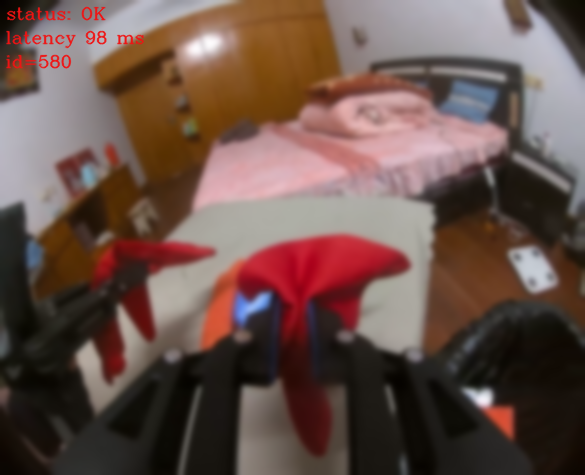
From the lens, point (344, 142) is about 100.7 centimeters away.
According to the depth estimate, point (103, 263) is 14.5 centimeters from the camera.
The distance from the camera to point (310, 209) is 45.0 centimeters.
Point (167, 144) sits 299.6 centimeters from the camera.
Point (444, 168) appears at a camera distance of 83.5 centimeters.
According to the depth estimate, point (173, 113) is 271.4 centimeters from the camera.
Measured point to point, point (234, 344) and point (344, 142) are 110.4 centimeters apart.
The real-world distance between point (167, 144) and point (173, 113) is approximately 53.9 centimeters.
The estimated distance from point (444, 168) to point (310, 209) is 81.9 centimeters.
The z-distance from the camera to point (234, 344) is 7.1 centimeters.
